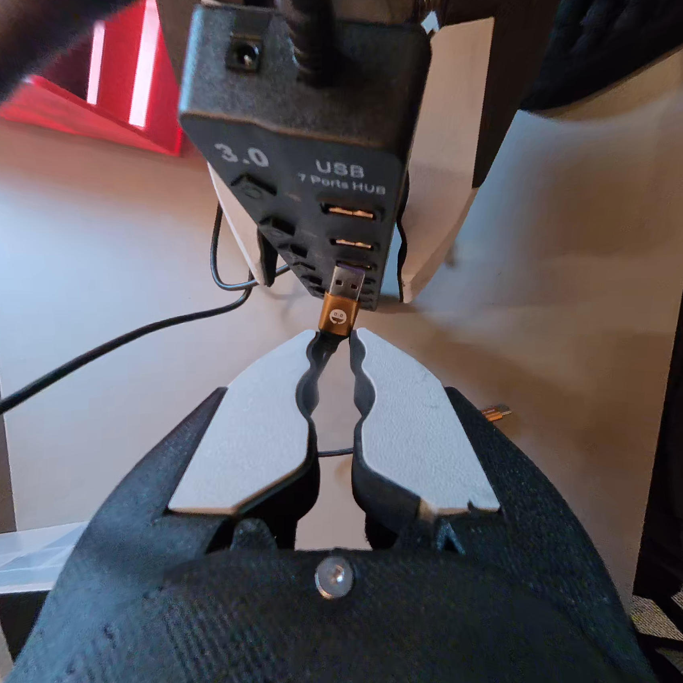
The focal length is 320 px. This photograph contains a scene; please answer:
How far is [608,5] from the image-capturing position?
183 mm

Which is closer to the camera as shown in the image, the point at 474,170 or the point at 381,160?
the point at 381,160

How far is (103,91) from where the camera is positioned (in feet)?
0.865

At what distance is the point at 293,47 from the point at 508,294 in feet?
0.682

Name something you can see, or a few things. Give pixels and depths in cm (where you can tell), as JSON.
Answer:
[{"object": "pale table", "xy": [77, 263], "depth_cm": 28.6}, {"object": "red bin", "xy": [119, 89], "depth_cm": 26.2}, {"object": "thin cable", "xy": [98, 348]}, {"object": "black usb hub", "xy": [306, 159], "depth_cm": 6.6}]

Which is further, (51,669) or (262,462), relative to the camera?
(262,462)

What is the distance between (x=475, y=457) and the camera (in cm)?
7.3

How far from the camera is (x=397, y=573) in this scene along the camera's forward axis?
0.159ft

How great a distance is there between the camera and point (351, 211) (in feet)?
0.270

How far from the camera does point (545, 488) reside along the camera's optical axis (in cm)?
6.7

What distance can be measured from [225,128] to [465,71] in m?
0.073

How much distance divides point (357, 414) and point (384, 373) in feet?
0.513

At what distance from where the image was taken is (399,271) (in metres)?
0.140

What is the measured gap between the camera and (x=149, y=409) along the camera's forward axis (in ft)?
0.933

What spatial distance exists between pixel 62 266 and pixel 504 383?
382 millimetres

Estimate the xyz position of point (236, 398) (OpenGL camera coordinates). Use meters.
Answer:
(-0.030, -0.017, -0.089)

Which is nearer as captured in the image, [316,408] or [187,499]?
[187,499]

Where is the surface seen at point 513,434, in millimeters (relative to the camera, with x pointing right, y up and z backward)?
(122, -67, -228)
